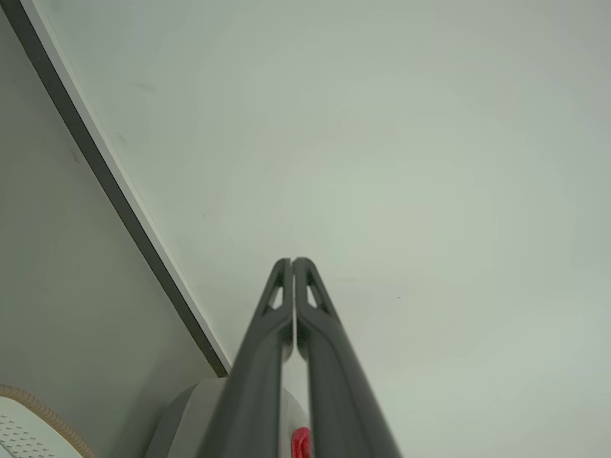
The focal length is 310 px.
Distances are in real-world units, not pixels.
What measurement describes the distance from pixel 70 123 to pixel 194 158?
0.854 feet

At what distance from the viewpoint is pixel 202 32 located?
518mm

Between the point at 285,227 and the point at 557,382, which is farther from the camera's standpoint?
the point at 557,382

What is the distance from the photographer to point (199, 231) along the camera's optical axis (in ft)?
2.335

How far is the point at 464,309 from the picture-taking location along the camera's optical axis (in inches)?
31.24

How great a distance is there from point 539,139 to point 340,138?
14.39 inches

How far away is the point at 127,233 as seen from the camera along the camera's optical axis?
71.5cm

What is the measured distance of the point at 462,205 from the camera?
0.661 metres

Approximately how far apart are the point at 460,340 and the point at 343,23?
0.800m

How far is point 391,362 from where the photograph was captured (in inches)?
35.54

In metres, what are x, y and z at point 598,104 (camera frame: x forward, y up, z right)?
(0.558, 0.220, 0.517)

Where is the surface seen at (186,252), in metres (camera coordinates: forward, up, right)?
(0.743, -0.057, -0.293)

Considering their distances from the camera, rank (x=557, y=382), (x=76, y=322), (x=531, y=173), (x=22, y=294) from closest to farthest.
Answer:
(x=22, y=294)
(x=76, y=322)
(x=531, y=173)
(x=557, y=382)

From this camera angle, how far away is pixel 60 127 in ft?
1.912

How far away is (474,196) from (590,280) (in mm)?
383

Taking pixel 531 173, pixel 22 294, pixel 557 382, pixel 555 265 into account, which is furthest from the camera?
pixel 557 382

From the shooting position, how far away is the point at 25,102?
1.707ft

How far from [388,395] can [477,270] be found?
51.7 centimetres

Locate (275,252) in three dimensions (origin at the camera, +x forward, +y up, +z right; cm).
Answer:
(73.1, -5.7, -7.2)

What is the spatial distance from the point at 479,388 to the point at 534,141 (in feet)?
2.446

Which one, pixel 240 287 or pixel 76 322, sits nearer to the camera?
pixel 76 322

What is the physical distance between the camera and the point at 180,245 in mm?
734

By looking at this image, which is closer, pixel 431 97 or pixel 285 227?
pixel 431 97
